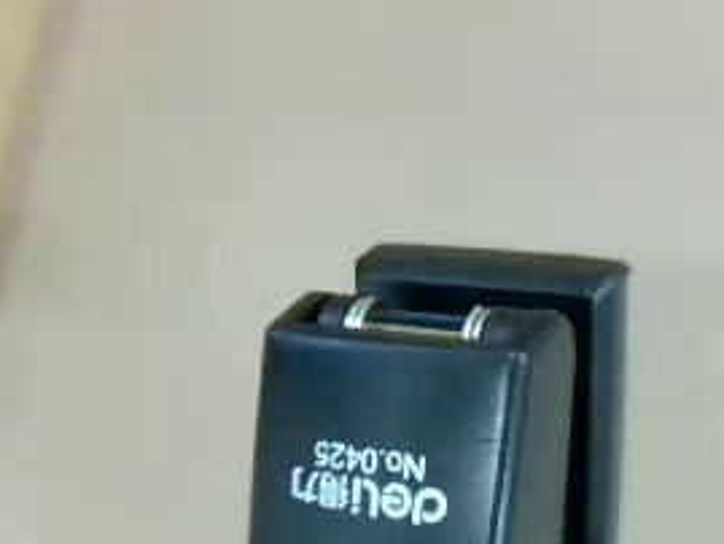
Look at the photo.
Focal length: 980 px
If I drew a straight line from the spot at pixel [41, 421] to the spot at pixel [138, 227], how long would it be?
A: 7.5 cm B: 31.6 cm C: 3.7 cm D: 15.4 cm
A
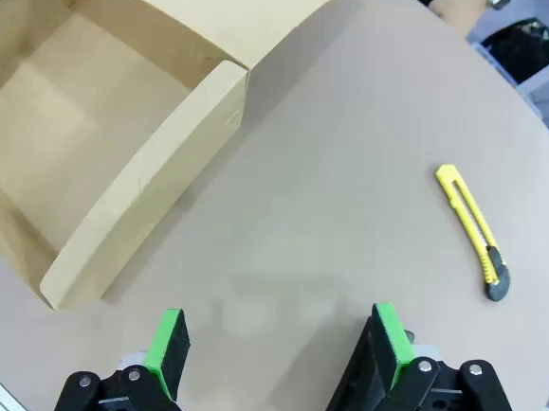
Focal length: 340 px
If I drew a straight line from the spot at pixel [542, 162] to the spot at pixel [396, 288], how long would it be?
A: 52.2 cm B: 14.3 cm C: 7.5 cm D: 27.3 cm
D
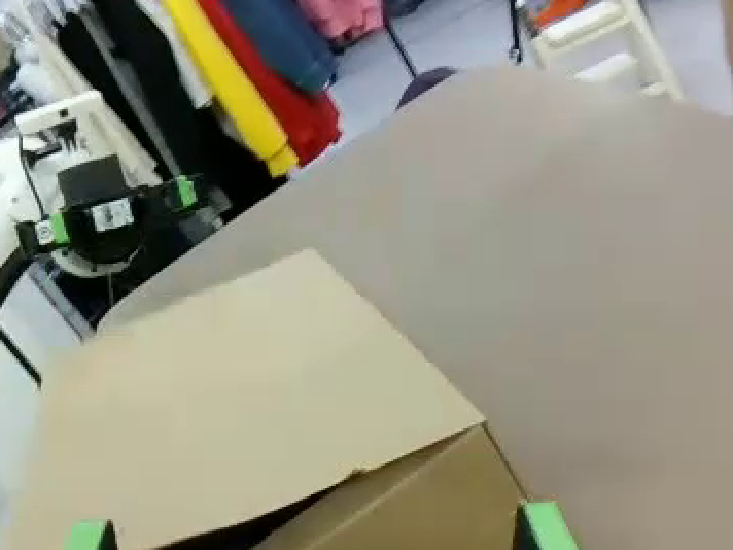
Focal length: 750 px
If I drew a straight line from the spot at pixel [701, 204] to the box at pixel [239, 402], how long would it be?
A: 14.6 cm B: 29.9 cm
B
